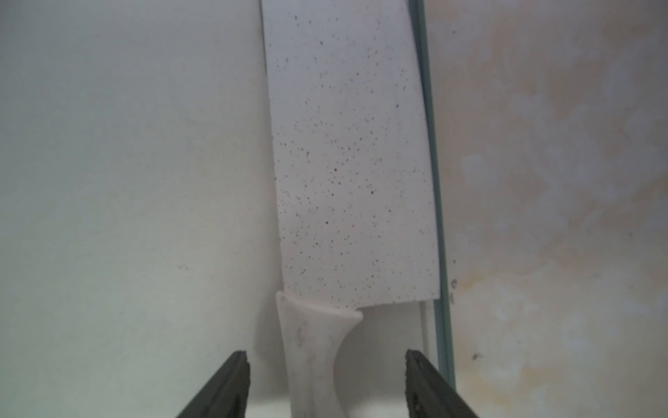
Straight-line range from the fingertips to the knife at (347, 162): 2.9 inches.
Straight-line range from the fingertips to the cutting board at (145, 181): 4.2 inches.
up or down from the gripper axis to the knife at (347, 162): Up.
